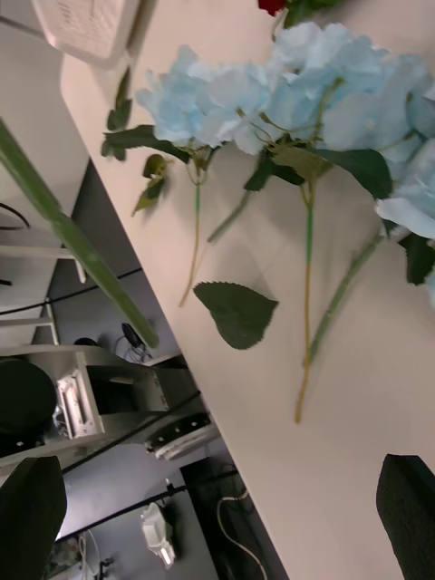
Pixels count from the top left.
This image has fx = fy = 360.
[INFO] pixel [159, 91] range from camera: 12.5 in.
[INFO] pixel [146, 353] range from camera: 86.2 in.
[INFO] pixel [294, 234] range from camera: 13.2 in.
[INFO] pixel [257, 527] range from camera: 56.5 in.
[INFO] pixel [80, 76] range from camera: 31.5 in.
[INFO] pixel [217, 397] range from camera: 17.2 in.
